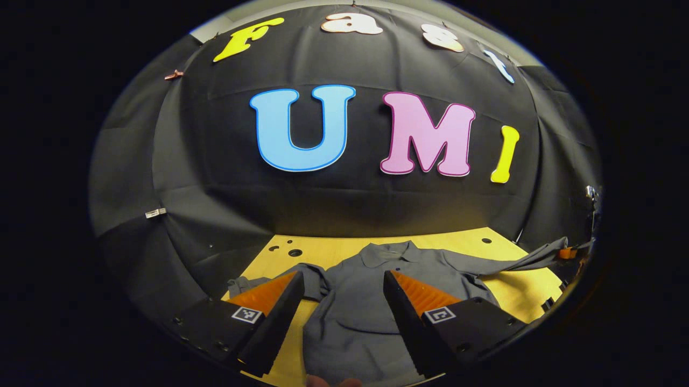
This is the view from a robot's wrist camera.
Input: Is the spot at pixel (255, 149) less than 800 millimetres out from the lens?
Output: Yep
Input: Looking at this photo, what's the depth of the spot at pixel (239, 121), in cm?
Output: Roughly 46.8 centimetres.
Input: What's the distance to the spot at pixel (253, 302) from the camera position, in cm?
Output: It's 8.4 centimetres away.
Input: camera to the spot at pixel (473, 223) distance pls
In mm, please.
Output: Approximately 659 millimetres.
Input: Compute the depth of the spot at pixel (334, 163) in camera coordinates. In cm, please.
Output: About 55.0 centimetres from the camera.
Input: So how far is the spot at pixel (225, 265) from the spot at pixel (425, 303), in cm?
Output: The distance is about 82.4 centimetres.
